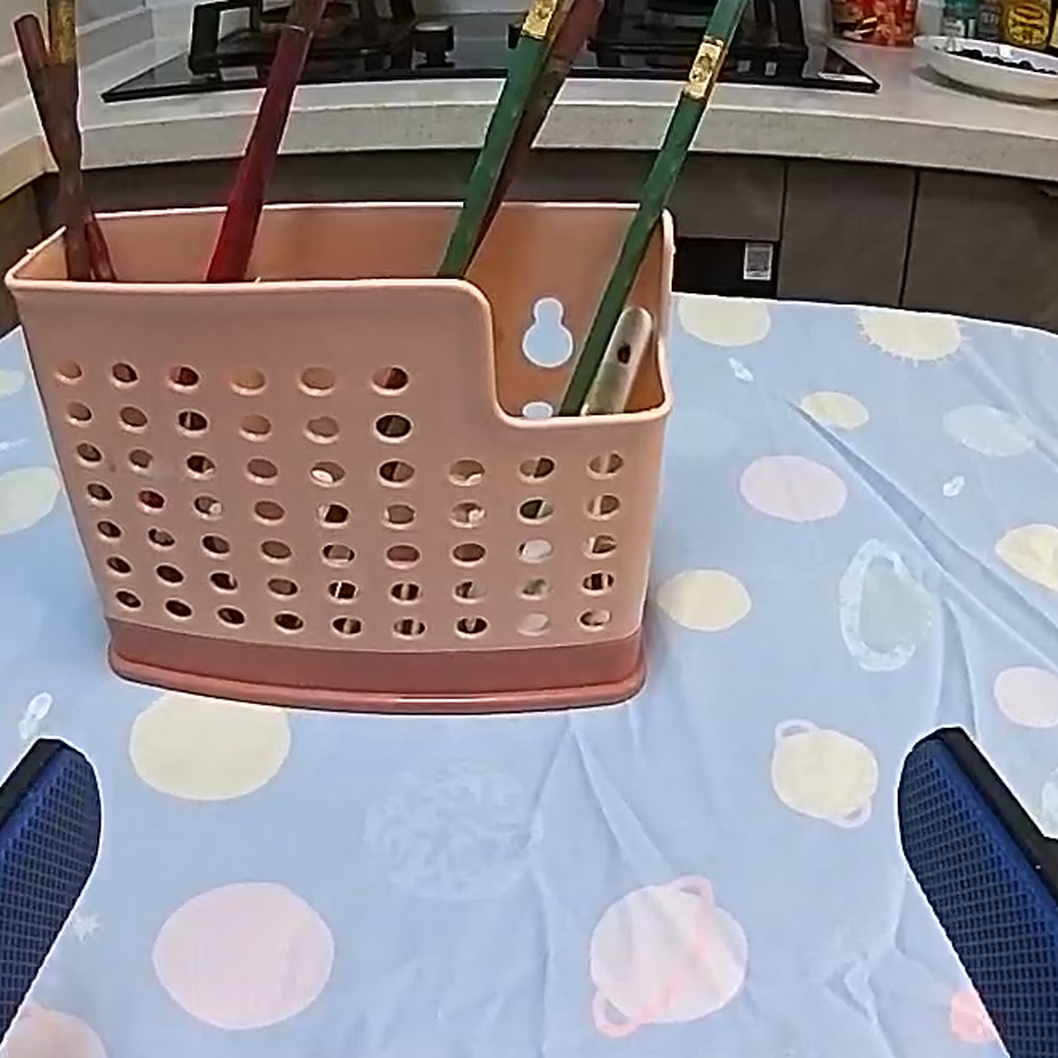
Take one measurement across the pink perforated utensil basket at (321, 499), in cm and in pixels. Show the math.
True size ≈ 16.0 cm
Opposite edges: (340, 205), (340, 707)
Size in pixels = 707 - 205 = 502 px
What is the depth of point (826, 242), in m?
0.838
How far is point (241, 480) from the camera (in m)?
0.274
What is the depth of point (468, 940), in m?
0.244
